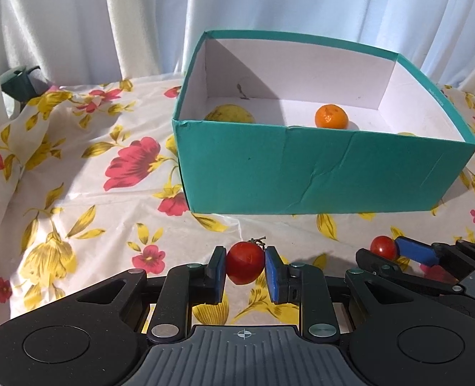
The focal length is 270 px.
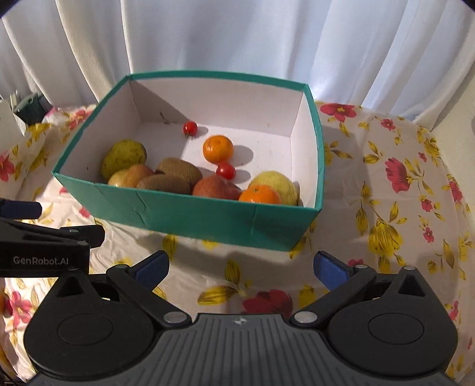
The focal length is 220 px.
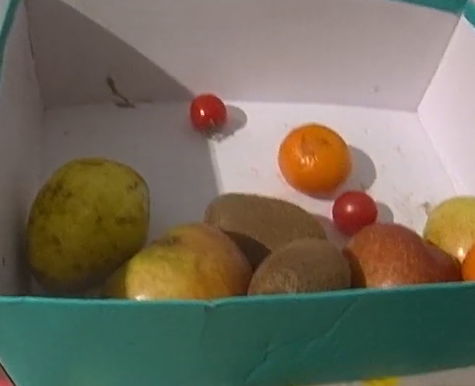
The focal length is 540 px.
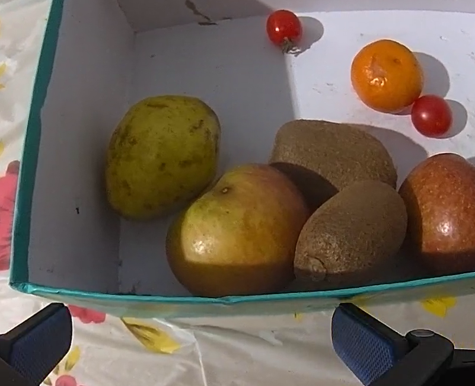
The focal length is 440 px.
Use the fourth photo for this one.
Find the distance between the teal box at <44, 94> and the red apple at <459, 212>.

From the teal box at <44, 94> to the red apple at <459, 212> it is 7.5 in.

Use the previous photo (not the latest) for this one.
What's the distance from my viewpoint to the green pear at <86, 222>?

The green pear at <86, 222> has a depth from the camera of 9.4 in.

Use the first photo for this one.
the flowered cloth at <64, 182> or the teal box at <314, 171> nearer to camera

In the comparison between the flowered cloth at <64, 182> and the teal box at <314, 171>, the closer to the camera is the teal box.

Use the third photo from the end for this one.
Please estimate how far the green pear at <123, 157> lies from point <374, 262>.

The vector from the green pear at <123, 157> to point <374, 262> has a length of 14.8 in.

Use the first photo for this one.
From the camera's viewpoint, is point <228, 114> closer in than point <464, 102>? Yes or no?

Yes

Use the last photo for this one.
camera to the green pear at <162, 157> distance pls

In camera coordinates, the green pear at <162, 157> has a depth of 8.3 in.

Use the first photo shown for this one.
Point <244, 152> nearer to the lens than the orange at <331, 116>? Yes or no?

Yes

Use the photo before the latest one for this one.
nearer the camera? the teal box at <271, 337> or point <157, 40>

Between the teal box at <271, 337> and point <157, 40>, the one more in the foreground is the teal box at <271, 337>.

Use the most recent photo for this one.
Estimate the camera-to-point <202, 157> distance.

Point <202, 157> has a depth from the camera of 8.7 in.

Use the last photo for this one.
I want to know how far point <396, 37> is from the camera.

From where the picture was taken, point <396, 37> is about 11.3 in away.

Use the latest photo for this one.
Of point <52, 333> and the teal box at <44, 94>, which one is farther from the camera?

Of the teal box at <44, 94> and point <52, 333>, the one sitting further away is the teal box at <44, 94>.

